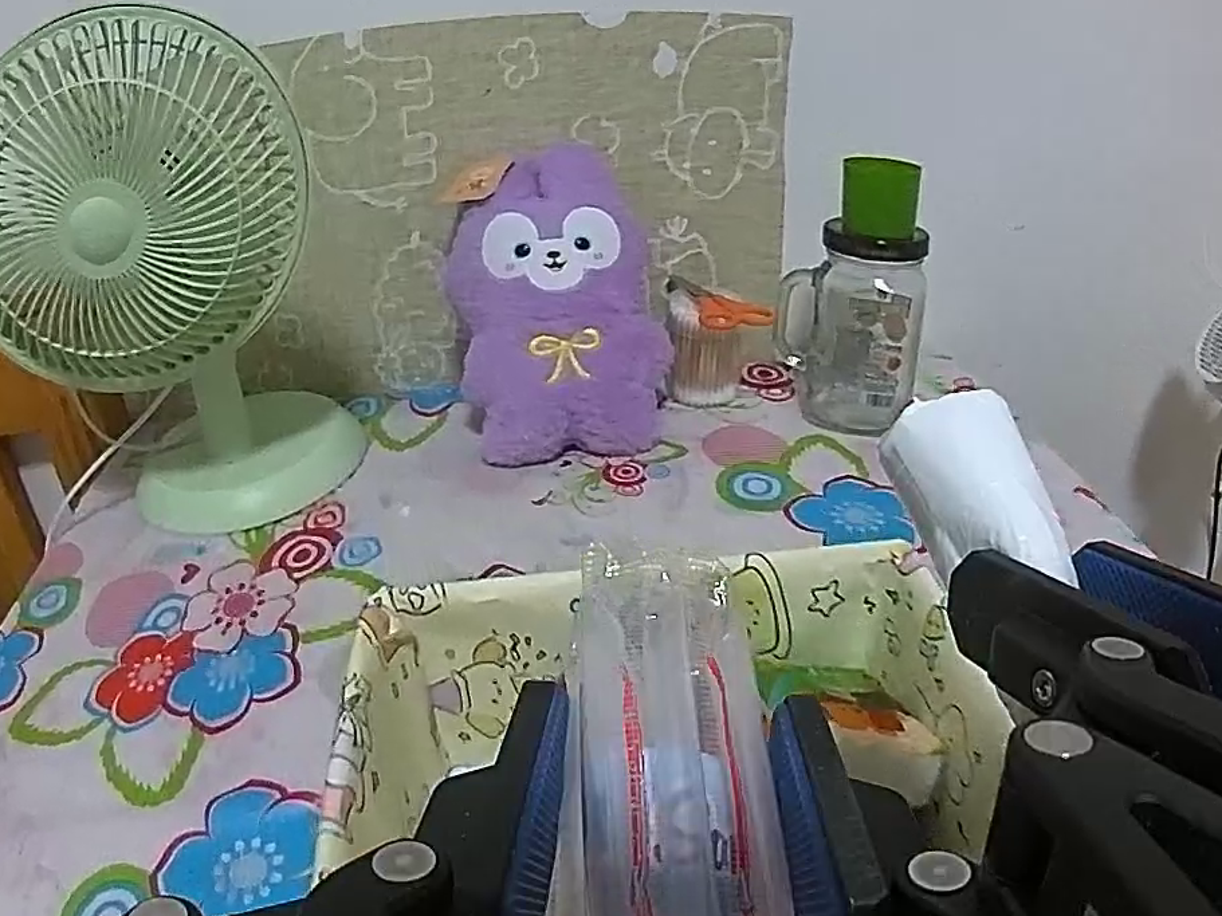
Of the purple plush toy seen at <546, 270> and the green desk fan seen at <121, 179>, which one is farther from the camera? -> The purple plush toy is deeper.
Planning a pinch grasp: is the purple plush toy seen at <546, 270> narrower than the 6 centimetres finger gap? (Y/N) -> N
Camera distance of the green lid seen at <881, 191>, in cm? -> The camera is 48.4 centimetres from the green lid seen at <881, 191>.
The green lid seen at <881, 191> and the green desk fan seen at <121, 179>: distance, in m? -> I'd say 0.435 metres.
